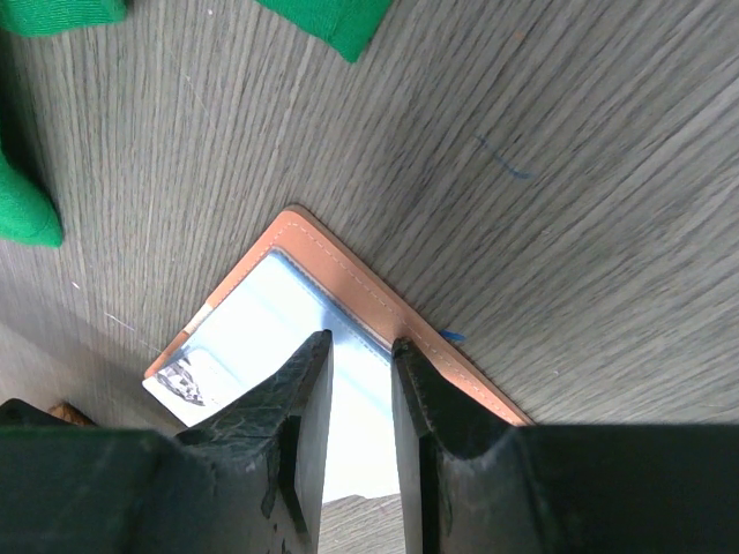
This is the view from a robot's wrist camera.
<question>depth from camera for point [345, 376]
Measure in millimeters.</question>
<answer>158</answer>
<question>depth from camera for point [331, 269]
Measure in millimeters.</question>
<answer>137</answer>
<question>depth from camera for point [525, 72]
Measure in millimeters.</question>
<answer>89</answer>
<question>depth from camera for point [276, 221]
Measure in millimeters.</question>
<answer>139</answer>
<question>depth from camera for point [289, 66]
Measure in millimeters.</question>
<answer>108</answer>
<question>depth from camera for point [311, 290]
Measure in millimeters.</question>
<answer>143</answer>
